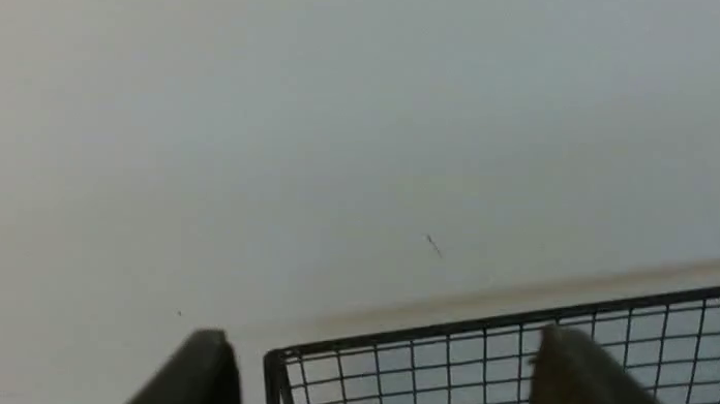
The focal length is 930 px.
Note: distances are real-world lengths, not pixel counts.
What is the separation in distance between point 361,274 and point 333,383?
2.43 inches

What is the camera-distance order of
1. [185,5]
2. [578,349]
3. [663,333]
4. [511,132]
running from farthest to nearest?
[663,333] > [511,132] > [185,5] > [578,349]

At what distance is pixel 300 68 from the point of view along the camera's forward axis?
0.288 meters

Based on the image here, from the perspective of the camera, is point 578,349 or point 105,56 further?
point 105,56

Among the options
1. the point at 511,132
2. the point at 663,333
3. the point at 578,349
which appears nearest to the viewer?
the point at 578,349

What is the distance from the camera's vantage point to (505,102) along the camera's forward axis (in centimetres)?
31.2

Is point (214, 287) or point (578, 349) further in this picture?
point (214, 287)

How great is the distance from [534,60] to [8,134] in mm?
166

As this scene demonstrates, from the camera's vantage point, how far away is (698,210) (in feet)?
1.203

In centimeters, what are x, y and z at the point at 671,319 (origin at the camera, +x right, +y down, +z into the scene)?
(13.4, 5.1, 40.4)

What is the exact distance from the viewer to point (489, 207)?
0.344m

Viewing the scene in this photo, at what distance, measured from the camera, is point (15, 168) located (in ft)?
0.964

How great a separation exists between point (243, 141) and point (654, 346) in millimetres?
218

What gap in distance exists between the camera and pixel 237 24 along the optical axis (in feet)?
0.896

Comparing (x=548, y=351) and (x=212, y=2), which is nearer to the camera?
(x=548, y=351)

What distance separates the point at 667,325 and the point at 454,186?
136 mm

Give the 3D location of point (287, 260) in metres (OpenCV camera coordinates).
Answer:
(-0.027, 0.022, 0.344)

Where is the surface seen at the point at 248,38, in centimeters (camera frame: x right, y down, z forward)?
(-3.3, -4.9, 27.7)

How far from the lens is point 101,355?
361mm

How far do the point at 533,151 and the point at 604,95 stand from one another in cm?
3.1

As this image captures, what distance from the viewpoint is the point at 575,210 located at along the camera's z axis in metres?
0.354

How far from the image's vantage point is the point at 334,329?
1.226 feet
